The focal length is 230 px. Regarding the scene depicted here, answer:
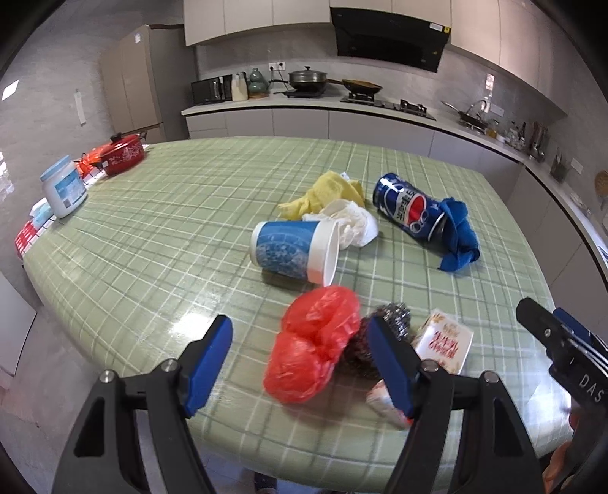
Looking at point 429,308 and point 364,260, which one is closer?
point 429,308

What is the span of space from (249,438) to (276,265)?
16.4 centimetres

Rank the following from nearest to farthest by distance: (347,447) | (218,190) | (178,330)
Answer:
1. (347,447)
2. (178,330)
3. (218,190)

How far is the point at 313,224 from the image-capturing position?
0.225m

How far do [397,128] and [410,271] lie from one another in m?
1.487

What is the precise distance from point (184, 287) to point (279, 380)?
168 mm

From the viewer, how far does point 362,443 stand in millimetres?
137

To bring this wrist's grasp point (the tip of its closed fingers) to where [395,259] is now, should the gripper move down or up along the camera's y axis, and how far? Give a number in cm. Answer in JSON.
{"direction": "up", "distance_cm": 3.4}

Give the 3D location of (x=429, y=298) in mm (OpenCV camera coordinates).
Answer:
(151, 45, 231)

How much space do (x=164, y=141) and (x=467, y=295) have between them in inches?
89.02

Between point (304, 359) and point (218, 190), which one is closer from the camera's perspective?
point (304, 359)

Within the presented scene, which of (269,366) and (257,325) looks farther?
(257,325)

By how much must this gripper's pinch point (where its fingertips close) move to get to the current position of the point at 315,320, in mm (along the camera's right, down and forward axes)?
(13, 9, 31)

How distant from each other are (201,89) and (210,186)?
190.6 cm

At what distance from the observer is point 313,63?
4.919 ft

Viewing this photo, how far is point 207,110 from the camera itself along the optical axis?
1.555 meters

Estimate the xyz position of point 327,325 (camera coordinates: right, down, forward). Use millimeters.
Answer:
(21, 46, 155)

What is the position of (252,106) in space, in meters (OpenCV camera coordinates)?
(-0.344, -1.176, 1.492)

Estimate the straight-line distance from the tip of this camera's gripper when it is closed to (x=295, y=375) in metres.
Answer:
0.045

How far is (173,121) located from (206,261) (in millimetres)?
2104

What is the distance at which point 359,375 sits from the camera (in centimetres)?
18.0

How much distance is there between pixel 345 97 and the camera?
1.460 m

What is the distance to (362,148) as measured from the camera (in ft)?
1.753

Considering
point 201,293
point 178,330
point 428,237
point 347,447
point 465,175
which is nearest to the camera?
point 347,447

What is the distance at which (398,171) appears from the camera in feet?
1.466

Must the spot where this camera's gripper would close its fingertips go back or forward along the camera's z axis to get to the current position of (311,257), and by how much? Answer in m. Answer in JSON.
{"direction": "forward", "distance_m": 0.077}

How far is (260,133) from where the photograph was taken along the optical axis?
1.631m
